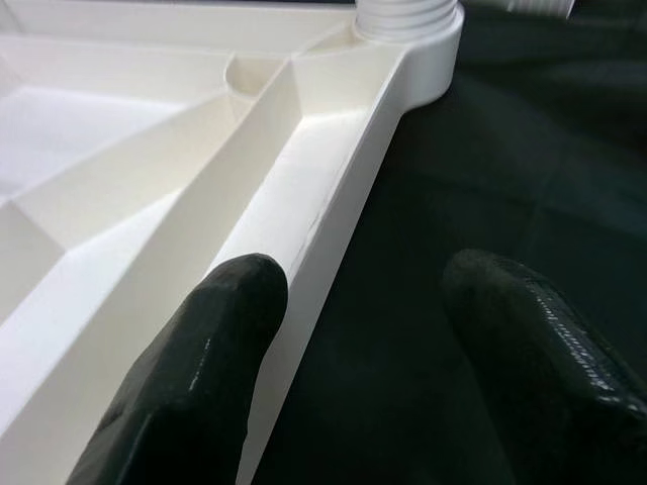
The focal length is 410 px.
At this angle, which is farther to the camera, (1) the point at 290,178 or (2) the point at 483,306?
(1) the point at 290,178

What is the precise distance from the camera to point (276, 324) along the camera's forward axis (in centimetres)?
9.3

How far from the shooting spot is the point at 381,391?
12.7 cm

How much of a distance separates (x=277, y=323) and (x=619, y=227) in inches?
6.19

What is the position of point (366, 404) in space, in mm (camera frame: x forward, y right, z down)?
(125, 12, 50)

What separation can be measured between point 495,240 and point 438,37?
109 mm

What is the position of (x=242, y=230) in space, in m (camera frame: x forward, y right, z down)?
(0.181, -0.038, -0.004)

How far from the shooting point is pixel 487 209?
18.5 cm

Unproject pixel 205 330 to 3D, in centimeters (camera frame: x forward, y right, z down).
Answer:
(6.4, -1.9, 1.4)

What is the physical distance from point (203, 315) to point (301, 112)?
0.182 meters

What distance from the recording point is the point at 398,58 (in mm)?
201

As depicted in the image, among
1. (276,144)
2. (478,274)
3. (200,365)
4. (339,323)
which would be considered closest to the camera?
(200,365)

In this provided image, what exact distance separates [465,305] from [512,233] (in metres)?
0.103

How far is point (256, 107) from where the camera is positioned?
18.5 cm

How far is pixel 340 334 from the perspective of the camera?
0.477 feet

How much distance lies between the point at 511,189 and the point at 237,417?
0.557 feet

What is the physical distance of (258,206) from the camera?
19.0cm

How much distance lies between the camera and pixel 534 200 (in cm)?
18.7

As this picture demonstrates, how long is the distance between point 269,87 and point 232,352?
6.25 inches

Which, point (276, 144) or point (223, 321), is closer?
point (223, 321)

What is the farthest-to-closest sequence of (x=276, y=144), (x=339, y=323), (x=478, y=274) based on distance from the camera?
(x=276, y=144)
(x=339, y=323)
(x=478, y=274)

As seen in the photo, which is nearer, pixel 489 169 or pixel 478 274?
pixel 478 274

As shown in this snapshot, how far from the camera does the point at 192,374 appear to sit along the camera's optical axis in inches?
2.26
